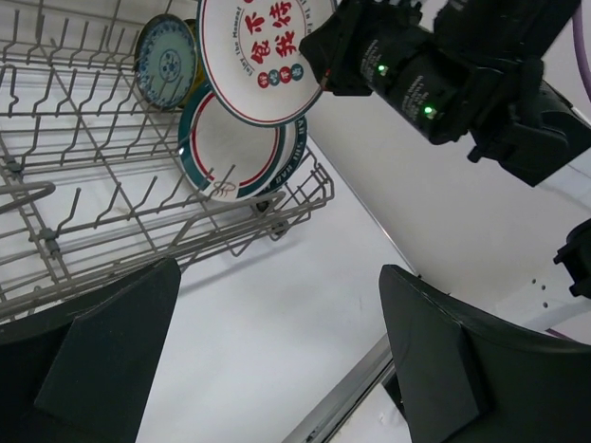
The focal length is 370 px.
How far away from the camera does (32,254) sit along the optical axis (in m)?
0.42

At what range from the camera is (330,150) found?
1024mm

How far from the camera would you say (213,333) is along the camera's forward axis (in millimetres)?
503

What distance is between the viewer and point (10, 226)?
0.42 meters

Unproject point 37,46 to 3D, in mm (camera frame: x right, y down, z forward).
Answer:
(-397, -268, 567)

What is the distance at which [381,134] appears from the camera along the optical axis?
3.032ft

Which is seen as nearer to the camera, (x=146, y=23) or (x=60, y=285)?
(x=60, y=285)

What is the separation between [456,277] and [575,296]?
1.495 feet

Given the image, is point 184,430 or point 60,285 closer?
point 60,285

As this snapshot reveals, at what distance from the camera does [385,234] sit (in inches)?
35.77

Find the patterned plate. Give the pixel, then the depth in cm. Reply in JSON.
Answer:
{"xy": [167, 61], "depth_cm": 62.7}

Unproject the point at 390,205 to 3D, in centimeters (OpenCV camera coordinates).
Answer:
(24.1, -4.1, 95.0)

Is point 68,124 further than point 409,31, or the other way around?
point 68,124

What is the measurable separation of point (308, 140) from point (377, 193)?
0.731 feet

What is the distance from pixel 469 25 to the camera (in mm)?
237

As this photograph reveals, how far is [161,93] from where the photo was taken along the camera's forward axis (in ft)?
2.09

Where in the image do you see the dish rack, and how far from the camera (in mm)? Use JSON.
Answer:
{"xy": [92, 157], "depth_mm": 528}

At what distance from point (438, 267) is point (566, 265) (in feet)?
1.51

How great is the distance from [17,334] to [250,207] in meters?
0.59
